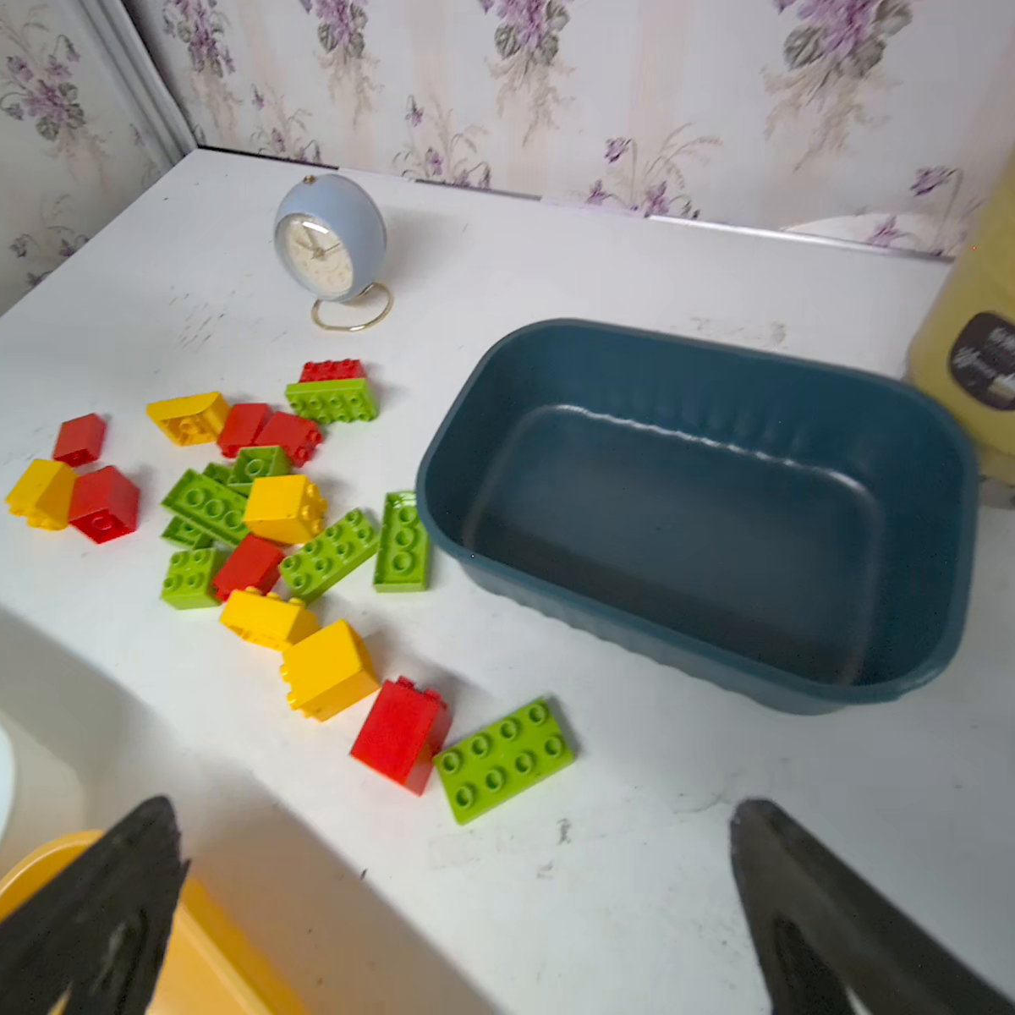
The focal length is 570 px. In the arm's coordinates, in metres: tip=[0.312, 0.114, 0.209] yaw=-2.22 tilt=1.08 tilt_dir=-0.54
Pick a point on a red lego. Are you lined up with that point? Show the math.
Red lego: pixel (408, 721)
Where the gripper would land, going straight down: (540, 887)
Gap right in the image ≈ -0.054 m
Gap up in the image ≈ 0.064 m
Image right, in the arm's axes = (cos(yaw), sin(yaw)) = (cos(-2.22), sin(-2.22)) = (-0.605, -0.797)
Image up, in the arm's axes = (-sin(yaw), cos(yaw)) = (0.797, -0.605)
Move = gap right × image right + gap up × image up = -0.054 × (-0.605, -0.797) + 0.064 × (0.797, -0.605) = (0.084, 0.004) m
Target = tip + move = (0.312, 0.114) + (0.084, 0.004) = (0.396, 0.118) m
Distance to move = √(0.084² + 0.004²) = 0.084 m
Lined up (within 0.02 m)? 0.084 ≥ 0.02, so no
